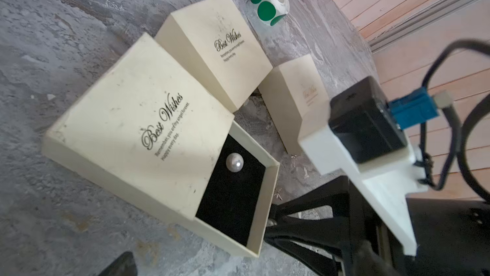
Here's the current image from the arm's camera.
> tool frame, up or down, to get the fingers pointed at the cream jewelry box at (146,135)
up
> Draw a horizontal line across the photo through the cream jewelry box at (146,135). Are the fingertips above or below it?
below
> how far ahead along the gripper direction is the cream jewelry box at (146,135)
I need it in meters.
0.043 meters
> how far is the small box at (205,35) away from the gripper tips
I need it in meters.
0.144 meters
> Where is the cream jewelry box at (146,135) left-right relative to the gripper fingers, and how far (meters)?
left 0.053 meters
